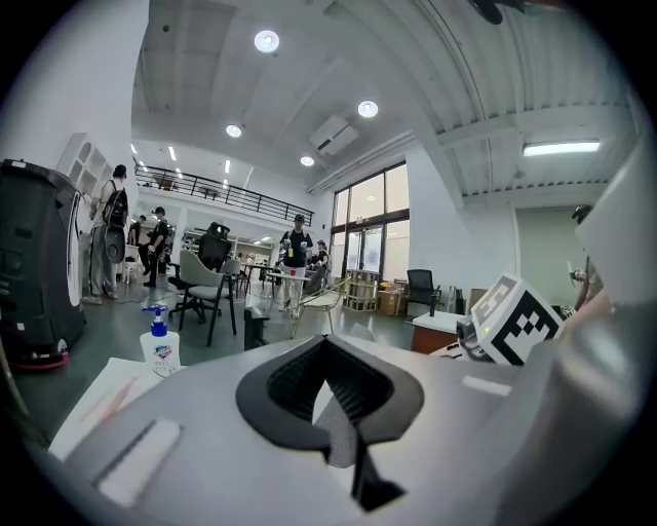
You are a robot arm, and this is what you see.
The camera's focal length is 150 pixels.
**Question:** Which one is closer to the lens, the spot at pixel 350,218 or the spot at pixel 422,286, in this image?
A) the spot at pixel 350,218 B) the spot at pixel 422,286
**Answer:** B) the spot at pixel 422,286

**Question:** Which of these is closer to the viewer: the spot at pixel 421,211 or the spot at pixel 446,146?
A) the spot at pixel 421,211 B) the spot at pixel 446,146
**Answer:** B) the spot at pixel 446,146

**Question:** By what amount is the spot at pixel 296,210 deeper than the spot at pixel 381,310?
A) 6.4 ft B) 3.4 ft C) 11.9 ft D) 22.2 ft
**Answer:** C) 11.9 ft

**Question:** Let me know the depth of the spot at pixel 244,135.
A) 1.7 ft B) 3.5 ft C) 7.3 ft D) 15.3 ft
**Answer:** D) 15.3 ft

